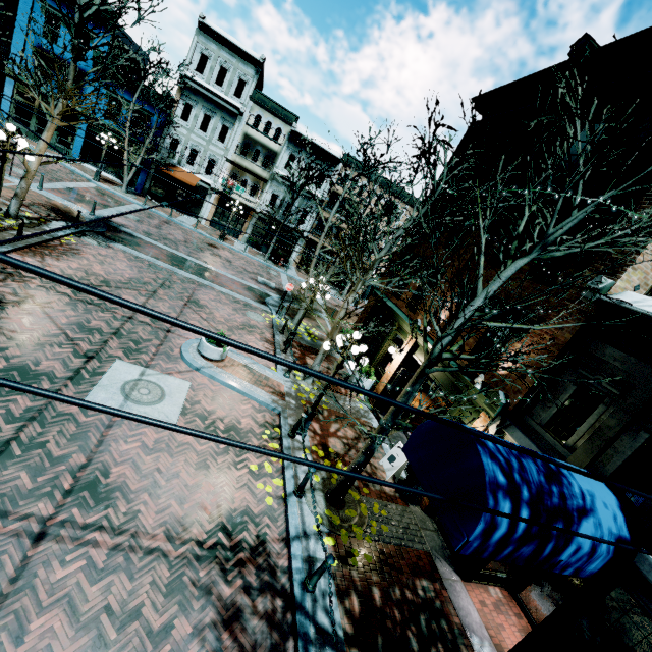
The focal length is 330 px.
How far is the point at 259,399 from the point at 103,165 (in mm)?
29837

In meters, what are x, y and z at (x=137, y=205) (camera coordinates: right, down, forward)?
(-14.55, -9.29, 25.09)

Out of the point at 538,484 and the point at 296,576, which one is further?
the point at 296,576

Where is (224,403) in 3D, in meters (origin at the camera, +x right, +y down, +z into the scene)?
(-3.03, 2.33, 9.75)

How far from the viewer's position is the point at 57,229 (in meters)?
2.40

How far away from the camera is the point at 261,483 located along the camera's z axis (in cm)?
784

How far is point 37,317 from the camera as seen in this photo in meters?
9.06

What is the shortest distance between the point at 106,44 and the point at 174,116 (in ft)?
65.3

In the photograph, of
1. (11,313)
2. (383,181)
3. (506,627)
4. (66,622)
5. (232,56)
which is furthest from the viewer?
(383,181)

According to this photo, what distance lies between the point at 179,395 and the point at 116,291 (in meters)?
6.00

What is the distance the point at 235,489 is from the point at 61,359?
548cm

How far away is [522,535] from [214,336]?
5.45 m

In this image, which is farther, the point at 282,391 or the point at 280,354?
the point at 280,354

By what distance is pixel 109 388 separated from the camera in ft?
26.5

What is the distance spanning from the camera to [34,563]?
4.66 metres

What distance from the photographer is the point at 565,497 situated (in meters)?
5.08

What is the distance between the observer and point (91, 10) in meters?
11.0

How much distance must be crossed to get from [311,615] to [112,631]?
3072mm

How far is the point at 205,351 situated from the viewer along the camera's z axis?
10.9 m

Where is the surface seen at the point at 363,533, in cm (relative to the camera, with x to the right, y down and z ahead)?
(90, 500, 786)

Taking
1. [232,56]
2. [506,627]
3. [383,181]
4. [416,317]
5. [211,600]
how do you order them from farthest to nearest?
[383,181] > [232,56] > [416,317] > [506,627] > [211,600]

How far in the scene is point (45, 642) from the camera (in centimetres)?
408

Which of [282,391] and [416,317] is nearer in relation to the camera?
[282,391]
